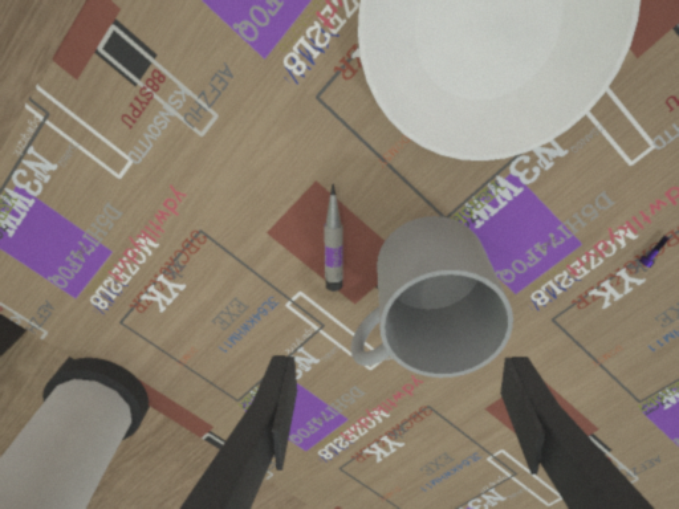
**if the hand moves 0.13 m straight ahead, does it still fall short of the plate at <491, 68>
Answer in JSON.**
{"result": true}

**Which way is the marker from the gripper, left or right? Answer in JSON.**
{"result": "left"}

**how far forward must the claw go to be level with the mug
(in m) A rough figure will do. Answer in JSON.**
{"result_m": 0.21}

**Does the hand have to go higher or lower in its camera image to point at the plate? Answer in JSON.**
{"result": "up"}

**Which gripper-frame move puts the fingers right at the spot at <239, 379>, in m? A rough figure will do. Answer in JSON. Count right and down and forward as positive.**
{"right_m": -0.12, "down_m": 0.19, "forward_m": 0.22}

